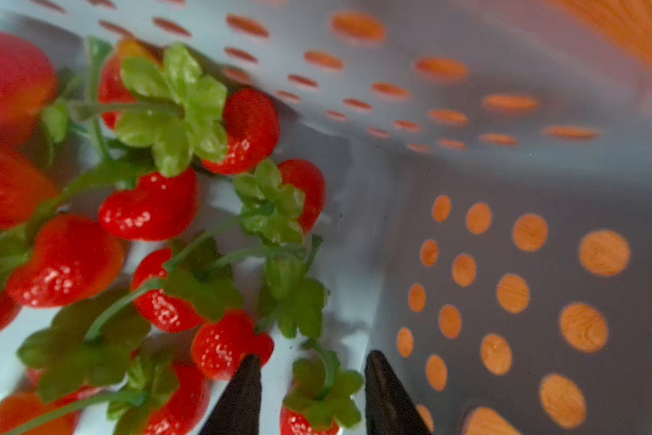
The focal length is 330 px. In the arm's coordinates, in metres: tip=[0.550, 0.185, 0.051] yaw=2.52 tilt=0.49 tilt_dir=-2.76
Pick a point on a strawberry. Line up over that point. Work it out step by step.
Strawberry: at (304, 433)
Spot straight below the gripper: (304, 343)
Gap right in the picture ≈ 0.000 m
Gap up in the picture ≈ -0.027 m
Picture right, in the arm's axes = (cos(yaw), sin(yaw)) = (cos(2.52), sin(2.52)) = (-0.813, 0.582)
Picture up, in the arm's axes = (-sin(yaw), cos(yaw)) = (-0.582, -0.813)
Move = gap right × picture right + gap up × picture up = 0.000 × (-0.813, 0.582) + (-0.027) × (-0.582, -0.813) = (0.016, 0.022) m
Goal = tip + move = (0.550, 0.185) + (0.016, 0.022) = (0.566, 0.207) m
Length of the move = √(0.016² + 0.022²) = 0.027 m
Lined up already (within 0.02 m)? 0.027 ≥ 0.02, so no
